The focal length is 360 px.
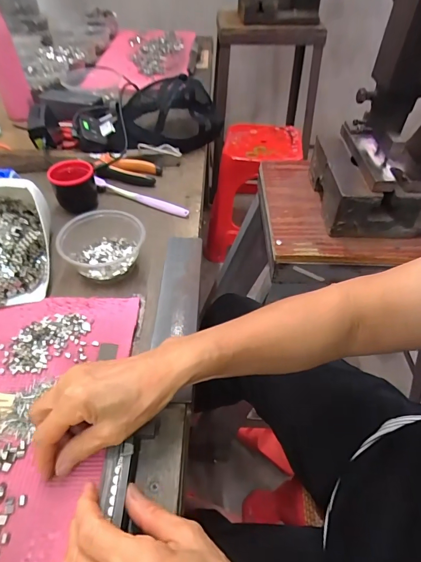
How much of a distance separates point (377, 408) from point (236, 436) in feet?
1.82

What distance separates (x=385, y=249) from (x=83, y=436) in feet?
1.65

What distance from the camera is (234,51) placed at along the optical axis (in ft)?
4.72

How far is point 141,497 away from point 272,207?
19.86 inches

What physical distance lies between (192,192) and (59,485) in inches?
17.88

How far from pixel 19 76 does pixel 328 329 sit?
0.82m

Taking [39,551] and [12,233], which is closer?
[39,551]

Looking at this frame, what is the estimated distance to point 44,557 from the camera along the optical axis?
26.5 centimetres

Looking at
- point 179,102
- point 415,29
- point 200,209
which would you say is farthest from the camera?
point 179,102

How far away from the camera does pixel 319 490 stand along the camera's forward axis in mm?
492

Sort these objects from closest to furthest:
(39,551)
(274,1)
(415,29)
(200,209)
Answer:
(39,551) < (415,29) < (200,209) < (274,1)

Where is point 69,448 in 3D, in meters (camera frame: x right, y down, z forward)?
(-0.115, 0.137, 0.291)

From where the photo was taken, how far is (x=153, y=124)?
2.601ft

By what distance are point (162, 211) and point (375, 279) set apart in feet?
1.11

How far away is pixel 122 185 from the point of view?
60.9 cm

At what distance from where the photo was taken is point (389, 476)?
1.098 ft

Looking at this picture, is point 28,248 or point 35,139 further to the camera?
point 35,139

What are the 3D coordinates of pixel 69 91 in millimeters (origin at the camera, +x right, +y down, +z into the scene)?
(-317, -424, 801)

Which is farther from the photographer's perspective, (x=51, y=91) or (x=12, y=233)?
(x=51, y=91)

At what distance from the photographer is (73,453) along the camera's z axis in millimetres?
289

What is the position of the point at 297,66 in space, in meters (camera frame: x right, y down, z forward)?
(0.380, -0.939, 1.559)

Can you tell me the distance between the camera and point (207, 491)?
912 millimetres

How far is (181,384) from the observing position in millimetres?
298
